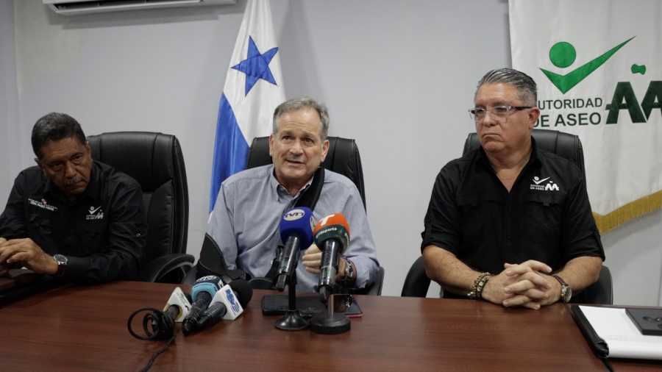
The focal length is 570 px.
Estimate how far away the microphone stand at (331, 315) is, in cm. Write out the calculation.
Edge pixels: (332, 293), (332, 334)
Physical size across the line of sight ≈ 10.5 cm
Apparent size = 334 - 293 = 41 px
Depth = focal length × physical size / apparent size = 570 × 10.5 / 41 = 146.0 cm
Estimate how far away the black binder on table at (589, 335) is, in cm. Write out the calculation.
Edge pixels: (572, 305), (606, 358)
Physical size across the line of sight ≈ 15.0 cm
Apparent size = √((606 - 572)² + (358 - 305)²) = 63 px
Depth = focal length × physical size / apparent size = 570 × 15.0 / 63 = 135.7 cm
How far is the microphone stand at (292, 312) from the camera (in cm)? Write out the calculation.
Edge pixels: (294, 274), (278, 329)
Physical size across the line of sight ≈ 14.7 cm
Apparent size = √((294 - 278)² + (329 - 274)²) = 57 px
Depth = focal length × physical size / apparent size = 570 × 14.7 / 57 = 147.0 cm
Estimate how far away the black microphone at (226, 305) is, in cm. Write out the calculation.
Edge pixels: (239, 279), (203, 330)
Physical size across the line of sight ≈ 16.9 cm
Apparent size = √((239 - 203)² + (330 - 279)²) = 62 px
Depth = focal length × physical size / apparent size = 570 × 16.9 / 62 = 155.4 cm
